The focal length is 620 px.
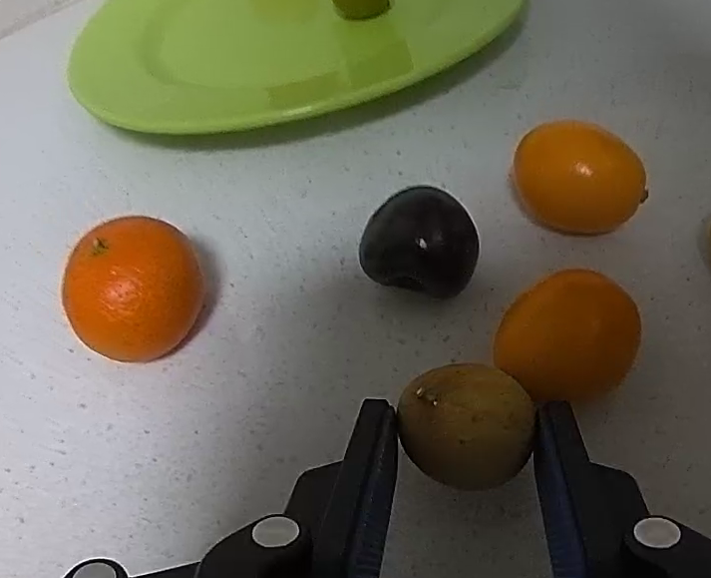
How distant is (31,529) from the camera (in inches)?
5.54

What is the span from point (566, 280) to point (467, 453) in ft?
0.157

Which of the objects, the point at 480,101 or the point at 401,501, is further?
the point at 480,101

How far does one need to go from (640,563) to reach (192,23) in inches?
11.50

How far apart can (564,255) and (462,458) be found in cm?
8.0

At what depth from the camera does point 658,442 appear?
5.04 inches

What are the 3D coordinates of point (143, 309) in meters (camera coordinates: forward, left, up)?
(0.149, 0.054, -0.006)

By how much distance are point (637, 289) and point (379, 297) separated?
0.071m

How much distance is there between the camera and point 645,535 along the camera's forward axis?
0.229ft

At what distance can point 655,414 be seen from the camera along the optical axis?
0.132 m

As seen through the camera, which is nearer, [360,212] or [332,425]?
[332,425]

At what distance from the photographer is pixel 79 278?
0.149 m

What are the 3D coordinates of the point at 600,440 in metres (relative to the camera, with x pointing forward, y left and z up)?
(0.132, -0.056, -0.036)

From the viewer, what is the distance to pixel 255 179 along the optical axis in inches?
8.11

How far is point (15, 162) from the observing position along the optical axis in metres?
0.245

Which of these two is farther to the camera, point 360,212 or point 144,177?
point 144,177

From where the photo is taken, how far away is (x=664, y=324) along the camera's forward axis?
146 mm

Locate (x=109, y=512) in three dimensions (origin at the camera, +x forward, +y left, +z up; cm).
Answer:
(14.1, 6.5, -5.6)

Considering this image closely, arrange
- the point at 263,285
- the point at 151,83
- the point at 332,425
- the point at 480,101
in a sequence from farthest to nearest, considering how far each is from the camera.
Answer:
the point at 151,83 > the point at 480,101 > the point at 263,285 > the point at 332,425

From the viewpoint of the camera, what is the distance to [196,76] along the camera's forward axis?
245 mm

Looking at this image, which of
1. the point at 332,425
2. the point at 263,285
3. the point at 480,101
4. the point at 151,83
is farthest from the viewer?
the point at 151,83

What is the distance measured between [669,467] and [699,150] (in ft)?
0.383

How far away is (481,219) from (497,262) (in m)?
0.017
